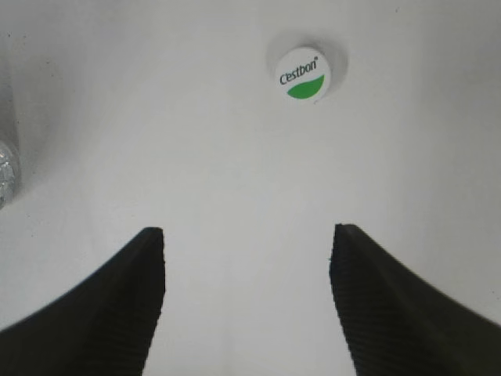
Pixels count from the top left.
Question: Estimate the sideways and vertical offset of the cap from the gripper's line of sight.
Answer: Right 3.2cm, up 3.6cm

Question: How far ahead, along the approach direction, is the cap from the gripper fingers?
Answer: 10.9cm

